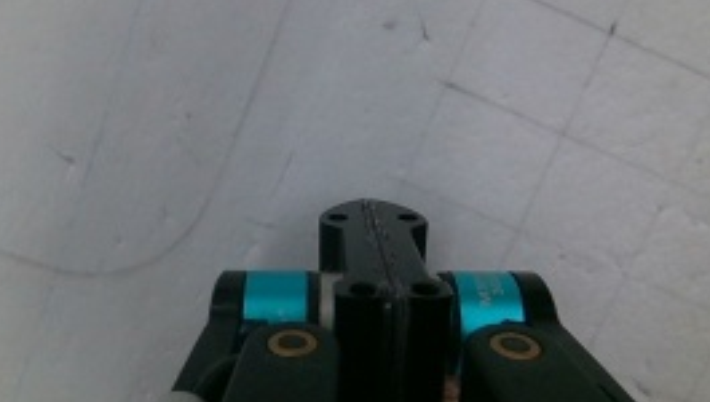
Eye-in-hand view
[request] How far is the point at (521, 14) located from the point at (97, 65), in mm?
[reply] The actual distance between the point at (521, 14) and the point at (97, 65) is close to 77 millimetres.
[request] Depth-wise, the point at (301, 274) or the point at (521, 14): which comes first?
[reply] The nearer to the camera, of the point at (301, 274) and the point at (521, 14), is the point at (301, 274).
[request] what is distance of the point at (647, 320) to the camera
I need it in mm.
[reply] From the lens, the point at (647, 320) is about 119 millimetres away.
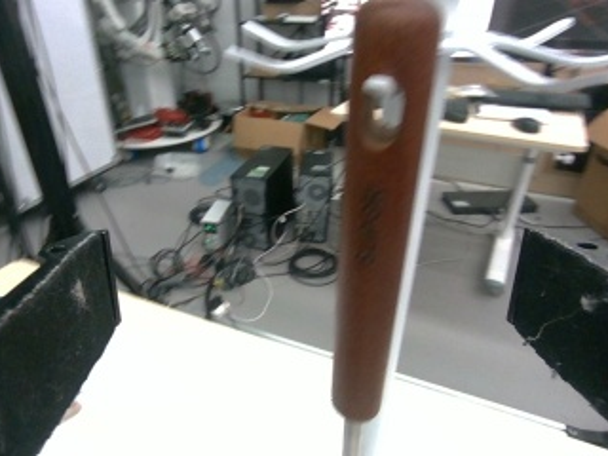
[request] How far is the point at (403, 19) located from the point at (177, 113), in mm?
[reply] The actual distance between the point at (403, 19) and the point at (177, 113) is close to 2949 millimetres.
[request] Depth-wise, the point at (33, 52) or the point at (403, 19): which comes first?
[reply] The nearer to the camera, of the point at (33, 52) and the point at (403, 19), is the point at (403, 19).
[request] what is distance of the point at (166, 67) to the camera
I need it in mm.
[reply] From the lens, the point at (166, 67) is about 2795 millimetres away.
